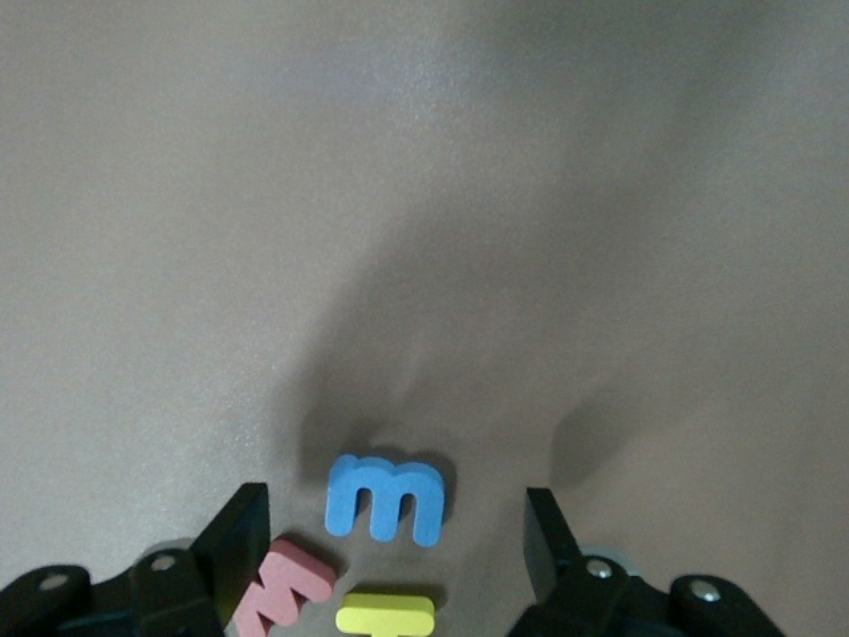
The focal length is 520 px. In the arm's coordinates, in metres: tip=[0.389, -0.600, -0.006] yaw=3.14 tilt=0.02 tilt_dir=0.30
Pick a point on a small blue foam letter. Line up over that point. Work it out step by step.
Small blue foam letter: pixel (385, 496)
Where the gripper would land: (396, 518)
Offset right in the picture ≈ -0.002 m
Offset up in the picture ≈ 0.010 m
Picture right, in the arm's axes = (cos(yaw), sin(yaw)) = (cos(3.14), sin(3.14)) = (-1.000, 0.002)
Picture up, in the arm's axes = (-sin(yaw), cos(yaw)) = (-0.002, -1.000)
Move = offset right * picture right + offset up * picture up = -0.002 * (-1.000, 0.002) + 0.010 * (-0.002, -1.000) = (0.002, -0.010) m
Goal = tip + move = (0.389, -0.600) + (0.002, -0.010) = (0.391, -0.610) m
Length of the move = sqrt(0.002^2 + (-0.010)^2) = 0.010 m
Lined up already (within 0.02 m)? 0.010 < 0.02, so yes
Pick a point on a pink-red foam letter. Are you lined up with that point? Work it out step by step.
Pink-red foam letter: pixel (285, 588)
Where the gripper would land: (396, 518)
Offset right in the picture ≈ -0.035 m
Offset up in the picture ≈ -0.020 m
Picture right, in the arm's axes = (cos(yaw), sin(yaw)) = (cos(3.14), sin(3.14)) = (-1.000, 0.002)
Picture up, in the arm's axes = (-sin(yaw), cos(yaw)) = (-0.002, -1.000)
Move = offset right * picture right + offset up * picture up = -0.035 * (-1.000, 0.002) + (-0.020) * (-0.002, -1.000) = (0.035, 0.020) m
Goal = tip + move = (0.389, -0.600) + (0.035, 0.020) = (0.424, -0.580) m
Length of the move = sqrt(0.035^2 + 0.020^2) = 0.040 m
Lined up (within 0.02 m)? 0.040 >= 0.02, so no
